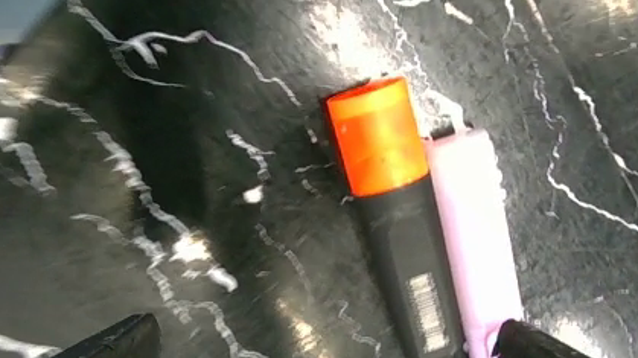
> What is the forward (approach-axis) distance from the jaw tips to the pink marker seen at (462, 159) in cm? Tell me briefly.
Around 7.1 centimetres forward.
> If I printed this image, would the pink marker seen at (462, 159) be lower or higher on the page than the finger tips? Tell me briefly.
The pink marker seen at (462, 159) is higher in the image.
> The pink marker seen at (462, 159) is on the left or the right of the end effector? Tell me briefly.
Hmm, right.
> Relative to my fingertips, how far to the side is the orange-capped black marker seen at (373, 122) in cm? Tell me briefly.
1.3 centimetres right to line up with the orange-capped black marker seen at (373, 122).
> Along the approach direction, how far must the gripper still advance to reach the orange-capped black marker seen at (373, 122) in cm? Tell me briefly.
7.0 centimetres or so.
